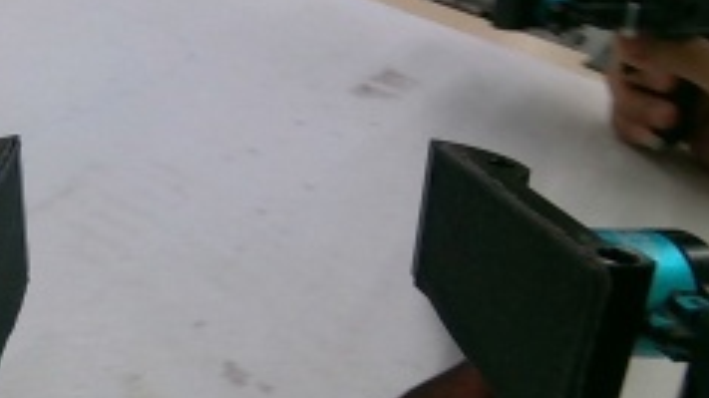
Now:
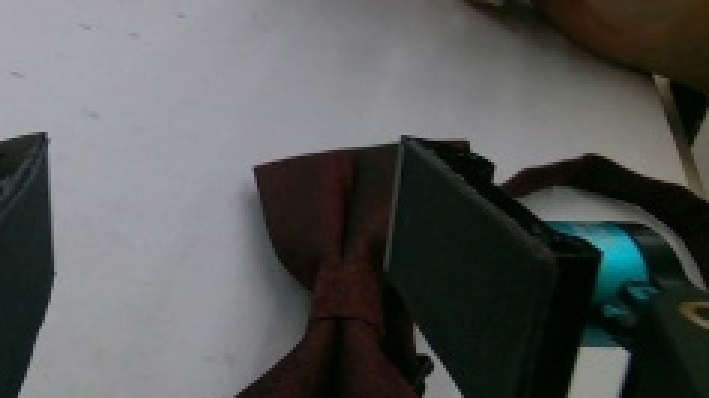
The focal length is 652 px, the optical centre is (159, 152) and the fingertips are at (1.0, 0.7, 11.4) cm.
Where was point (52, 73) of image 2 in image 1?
[278, 153]
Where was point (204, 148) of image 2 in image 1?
[395, 223]
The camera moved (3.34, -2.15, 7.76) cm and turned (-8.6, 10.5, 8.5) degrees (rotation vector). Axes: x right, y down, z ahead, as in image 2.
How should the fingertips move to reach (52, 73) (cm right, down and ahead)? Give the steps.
Match in image 1: (278, 153)
Lens distortion: small
Without the rotation = (278, 153) rotated by (8.6, -10.5, -8.5) degrees = (150, 46)
Disparity in x = 150 - 52 = 98 px
Pixels from centre = 150 - 159 = -9 px
Depth = (focal length · move right - pixels from centre · move ahead) / disparity = (652 · 3.34 - (-9) · 7.76) / 98 = (2177.68 - (-69.84)) / 98 = 2247.52 / 98 = 22.9 cm
Right of the camera = (x - centre x) · depth / focal length = (52 - 159) · 22.9 / 652 = -3.8 cm
Down from the camera = (y - centre y) · depth / focal length = (73 - 152) · 22.9 / 652 = -2.8 cm
Offset = (right, down, depth) - fingertips = (-3.8, -2.8, 22.9) - (1.0, 0.7, 11.4) = (-4.8, -3.5, 11.5) cm
Would closing now pinch that exact spot? no
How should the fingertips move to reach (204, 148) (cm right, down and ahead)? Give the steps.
Match in image 1: (395, 223)
Lens distortion: small
Without the rotation = (395, 223) rotated by (8.6, -10.5, -8.5) degrees = (267, 99)
Disparity in x = 267 - 204 = 63 px
Pixels from centre = 267 - 159 = 108 px
Depth = (focal length · move right - pixels from centre · move ahead) / disparity = (652 · 3.34 - 108 · 7.76) / 63 = (2177.68 - 838.08) / 63 = 1339.6 / 63 = 21.3 cm
Right of the camera = (x - centre x) · depth / focal length = (204 - 159) · 21.3 / 652 = 1.5 cm
Down from the camera = (y - centre y) · depth / focal length = (148 - 152) · 21.3 / 652 = -0.1 cm
Offset = (right, down, depth) - fingertips = (1.5, -0.1, 21.3) - (1.0, 0.7, 11.4) = (0.5, -0.8, 9.9) cm
Would closing now pinch that exact spot? no
